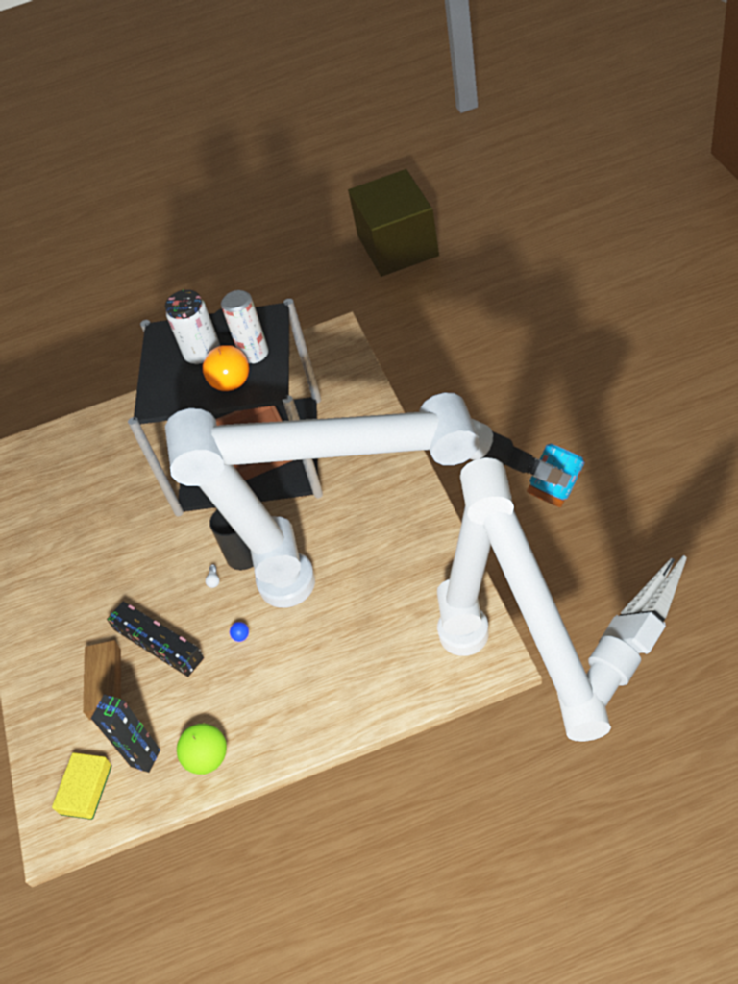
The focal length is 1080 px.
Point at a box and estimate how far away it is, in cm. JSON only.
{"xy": [156, 639], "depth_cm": 189.3}
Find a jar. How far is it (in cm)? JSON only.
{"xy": [567, 467], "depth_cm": 185.7}
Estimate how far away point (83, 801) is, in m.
1.733
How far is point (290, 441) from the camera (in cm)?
165.5
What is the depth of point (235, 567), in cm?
199.9
